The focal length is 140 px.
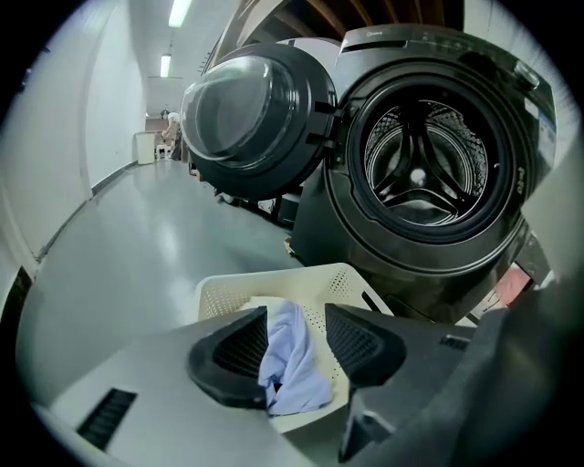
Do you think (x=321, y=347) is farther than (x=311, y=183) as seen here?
No

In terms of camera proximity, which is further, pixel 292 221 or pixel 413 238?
pixel 292 221

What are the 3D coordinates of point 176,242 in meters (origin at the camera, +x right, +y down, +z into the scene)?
(-0.504, 0.033, 0.488)

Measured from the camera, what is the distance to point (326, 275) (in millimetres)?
362

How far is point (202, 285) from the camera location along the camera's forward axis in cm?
21.7

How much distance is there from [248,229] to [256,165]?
0.413m

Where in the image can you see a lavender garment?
(291, 370)

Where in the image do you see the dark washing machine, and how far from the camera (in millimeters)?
[347, 238], 371 millimeters

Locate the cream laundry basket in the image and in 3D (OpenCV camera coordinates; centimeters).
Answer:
[274,281], at (-4.4, 10.7, 30.2)

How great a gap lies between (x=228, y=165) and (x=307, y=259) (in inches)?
16.09

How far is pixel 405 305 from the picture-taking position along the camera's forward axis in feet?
0.946

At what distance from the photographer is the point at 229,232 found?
639mm

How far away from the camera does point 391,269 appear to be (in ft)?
0.986

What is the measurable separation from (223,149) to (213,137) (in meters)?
0.055

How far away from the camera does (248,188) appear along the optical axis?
0.392 m

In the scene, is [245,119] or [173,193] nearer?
[245,119]

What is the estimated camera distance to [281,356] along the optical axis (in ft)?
0.592

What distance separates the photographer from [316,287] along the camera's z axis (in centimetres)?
37.4

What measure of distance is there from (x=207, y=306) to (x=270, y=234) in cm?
49.7

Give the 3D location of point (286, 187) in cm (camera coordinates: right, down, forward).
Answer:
(-2.1, -13.4, 37.8)
